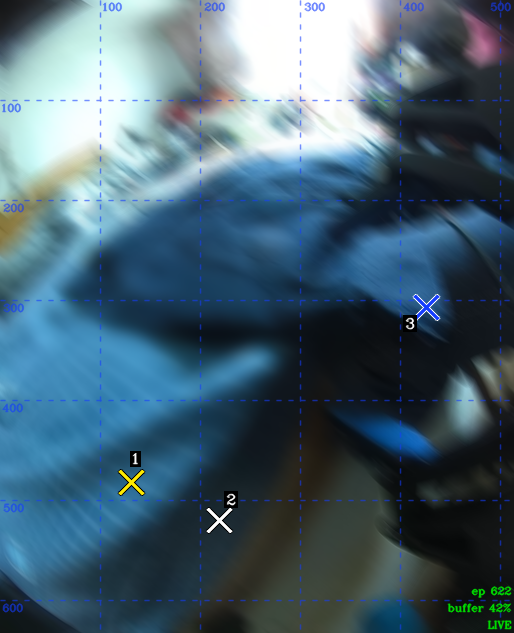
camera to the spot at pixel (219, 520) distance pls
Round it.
~5in
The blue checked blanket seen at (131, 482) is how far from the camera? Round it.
~3in
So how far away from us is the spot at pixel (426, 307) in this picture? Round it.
~4in
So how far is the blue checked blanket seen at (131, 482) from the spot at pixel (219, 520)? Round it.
~3in
